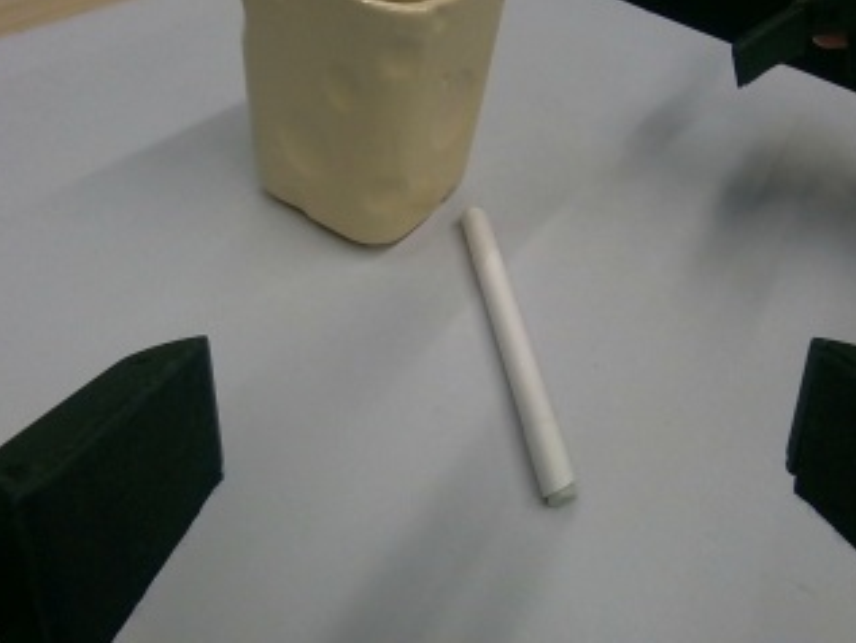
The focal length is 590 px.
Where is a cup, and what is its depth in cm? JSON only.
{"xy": [371, 104], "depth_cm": 20.7}
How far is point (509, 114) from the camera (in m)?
0.36
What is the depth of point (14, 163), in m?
0.27
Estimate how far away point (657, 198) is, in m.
0.33
